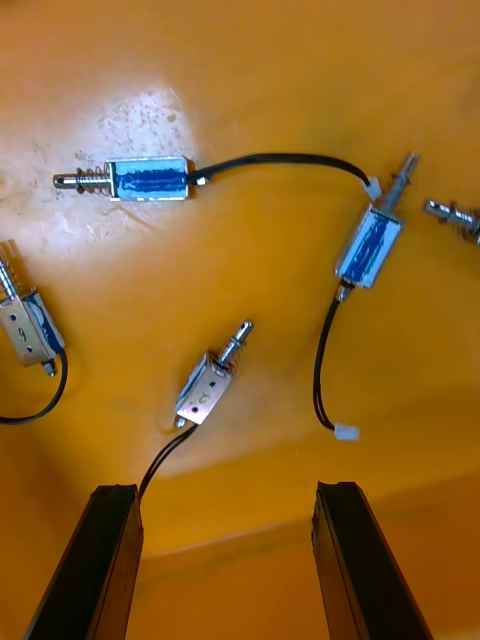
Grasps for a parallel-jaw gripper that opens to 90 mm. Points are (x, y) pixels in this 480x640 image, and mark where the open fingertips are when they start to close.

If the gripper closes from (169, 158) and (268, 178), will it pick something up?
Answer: No

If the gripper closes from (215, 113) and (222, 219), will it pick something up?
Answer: Yes

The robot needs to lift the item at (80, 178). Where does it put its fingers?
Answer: [[233, 124], [233, 209]]

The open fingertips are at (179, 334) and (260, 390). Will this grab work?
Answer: Yes

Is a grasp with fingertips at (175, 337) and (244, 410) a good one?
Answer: Yes

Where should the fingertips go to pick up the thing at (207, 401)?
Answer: [[184, 339], [251, 389]]

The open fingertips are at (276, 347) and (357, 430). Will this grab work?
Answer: Yes

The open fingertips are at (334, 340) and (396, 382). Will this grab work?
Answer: No

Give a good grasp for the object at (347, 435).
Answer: [[286, 354], [367, 409]]

